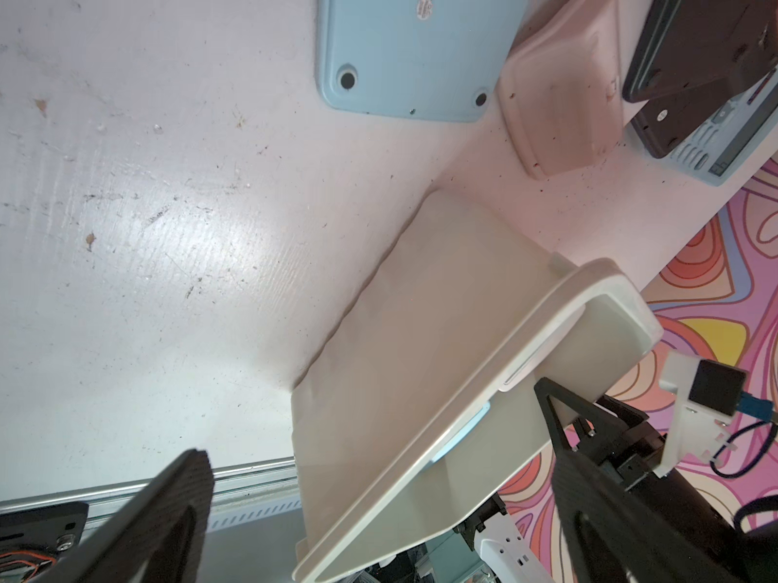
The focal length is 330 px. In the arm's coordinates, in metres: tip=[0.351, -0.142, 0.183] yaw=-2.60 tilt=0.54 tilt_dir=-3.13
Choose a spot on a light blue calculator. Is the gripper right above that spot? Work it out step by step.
Light blue calculator: at (416, 54)
Where the gripper would land: (275, 203)
Offset right in the image ≈ 0.089 m
Offset up in the image ≈ 0.071 m
Image right, in the arm's axes = (cos(yaw), sin(yaw)) = (cos(-2.60), sin(-2.60)) = (-0.857, -0.516)
Image up, in the arm's axes = (-sin(yaw), cos(yaw)) = (0.516, -0.857)
Move = offset right * image right + offset up * image up = 0.089 * (-0.857, -0.516) + 0.071 * (0.516, -0.857) = (-0.040, -0.107) m
Goal = tip + move = (0.351, -0.142) + (-0.040, -0.107) = (0.311, -0.249) m
Length of the move = sqrt((-0.040)^2 + (-0.107)^2) = 0.114 m
Lined up (within 0.02 m)? 0.114 >= 0.02, so no
